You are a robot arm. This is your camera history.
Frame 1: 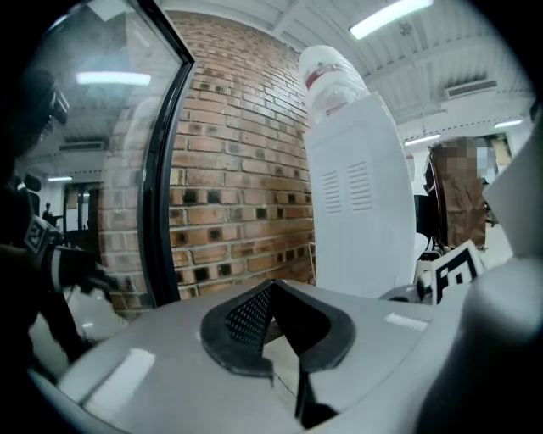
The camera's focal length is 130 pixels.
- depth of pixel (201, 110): 0.360 meters
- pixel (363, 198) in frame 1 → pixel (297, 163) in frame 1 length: 0.395 meters
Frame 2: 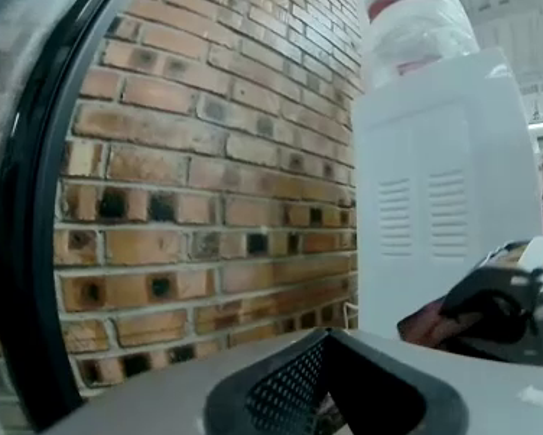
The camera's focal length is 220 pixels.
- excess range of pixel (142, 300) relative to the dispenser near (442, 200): 0.072 meters
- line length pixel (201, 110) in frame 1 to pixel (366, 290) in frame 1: 0.769 meters
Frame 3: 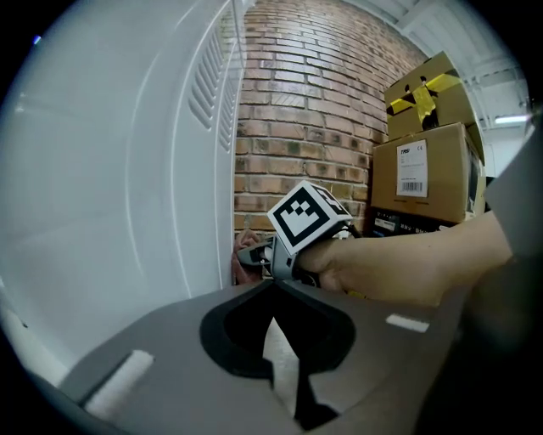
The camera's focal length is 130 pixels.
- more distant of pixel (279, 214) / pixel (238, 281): Pixel (238, 281)
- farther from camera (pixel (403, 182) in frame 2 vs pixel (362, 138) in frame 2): Pixel (362, 138) in frame 2
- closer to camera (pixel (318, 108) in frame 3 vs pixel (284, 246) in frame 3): Pixel (284, 246) in frame 3
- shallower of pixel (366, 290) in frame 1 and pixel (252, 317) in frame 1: Pixel (252, 317) in frame 1
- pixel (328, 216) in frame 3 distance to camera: 0.125 meters
